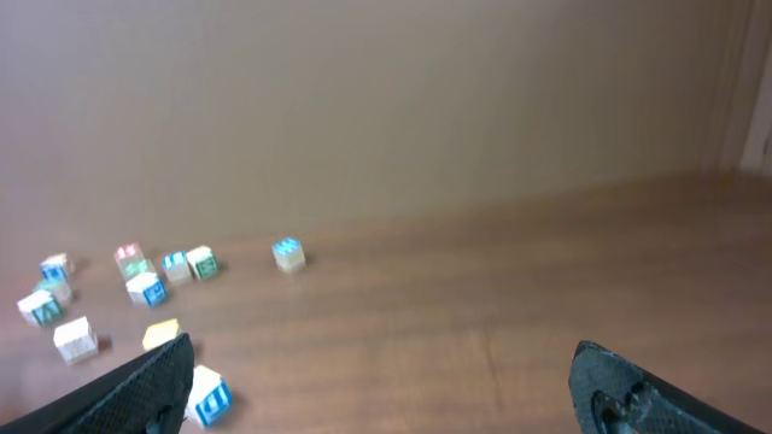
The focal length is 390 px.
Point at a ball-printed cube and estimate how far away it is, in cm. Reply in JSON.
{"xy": [287, 248], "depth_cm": 52.7}
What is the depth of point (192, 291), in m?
0.517
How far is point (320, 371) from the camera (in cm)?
35.2
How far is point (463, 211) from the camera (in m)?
0.609
